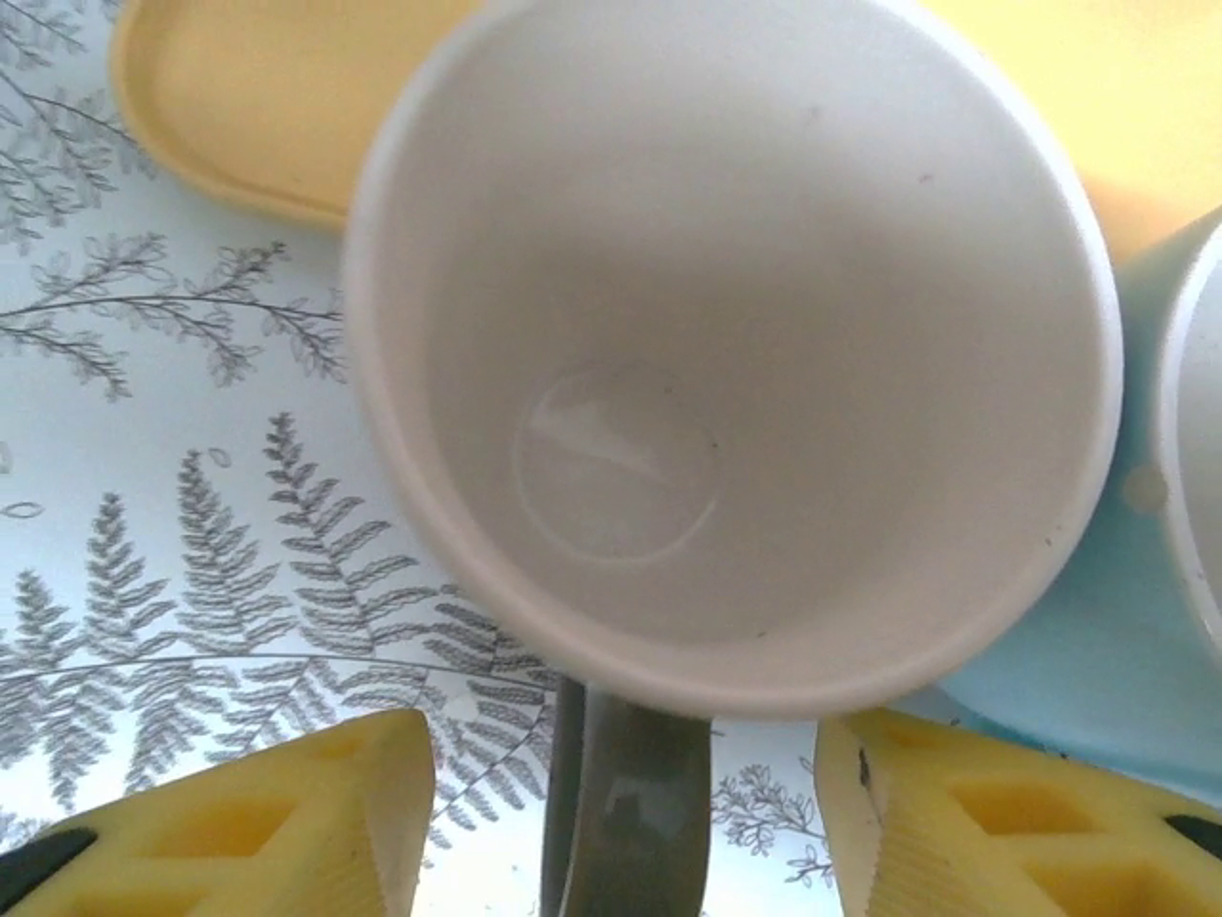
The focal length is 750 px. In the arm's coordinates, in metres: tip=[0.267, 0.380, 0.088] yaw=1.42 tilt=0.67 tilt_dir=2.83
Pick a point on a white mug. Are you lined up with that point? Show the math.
White mug: pixel (726, 346)
Spot straight below the gripper: (626, 742)
Gap right in the picture ≈ 0.022 m
Gap up in the picture ≈ 0.062 m
Picture right, in the arm's axes = (cos(yaw), sin(yaw)) = (cos(1.42), sin(1.42)) = (0.150, 0.989)
Picture up, in the arm's axes = (-sin(yaw), cos(yaw)) = (-0.989, 0.150)
Move = gap right × picture right + gap up × picture up = 0.022 × (0.150, 0.989) + 0.062 × (-0.989, 0.150) = (-0.058, 0.031) m
Target = tip + move = (0.267, 0.380) + (-0.058, 0.031) = (0.209, 0.411) m
Length of the move = √((-0.058)² + 0.031²) = 0.066 m
Lined up (within 0.02 m)? 0.066 ≥ 0.02, so no
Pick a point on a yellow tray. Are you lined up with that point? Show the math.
Yellow tray: pixel (249, 96)
Spot straight below the gripper: (626, 742)
Gap right in the picture ≈ -0.078 m
Gap up in the picture ≈ 0.135 m
Picture right, in the arm's axes = (cos(yaw), sin(yaw)) = (cos(1.42), sin(1.42)) = (0.150, 0.989)
Picture up, in the arm's axes = (-sin(yaw), cos(yaw)) = (-0.989, 0.150)
Move = gap right × picture right + gap up × picture up = -0.078 × (0.150, 0.989) + 0.135 × (-0.989, 0.150) = (-0.145, -0.057) m
Target = tip + move = (0.267, 0.380) + (-0.145, -0.057) = (0.122, 0.323) m
Length of the move = √((-0.145)² + (-0.057)²) = 0.156 m
Lined up (within 0.02 m)? 0.156 ≥ 0.02, so no
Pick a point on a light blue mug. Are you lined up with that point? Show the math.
Light blue mug: pixel (1144, 574)
Spot straight below the gripper: (626, 742)
Gap right in the picture ≈ 0.052 m
Gap up in the picture ≈ 0.018 m
Picture right, in the arm's axes = (cos(yaw), sin(yaw)) = (cos(1.42), sin(1.42)) = (0.150, 0.989)
Picture up, in the arm's axes = (-sin(yaw), cos(yaw)) = (-0.989, 0.150)
Move = gap right × picture right + gap up × picture up = 0.052 × (0.150, 0.989) + 0.018 × (-0.989, 0.150) = (-0.010, 0.054) m
Target = tip + move = (0.267, 0.380) + (-0.010, 0.054) = (0.257, 0.434) m
Length of the move = √((-0.010)² + 0.054²) = 0.055 m
Lined up (within 0.02 m)? 0.055 ≥ 0.02, so no
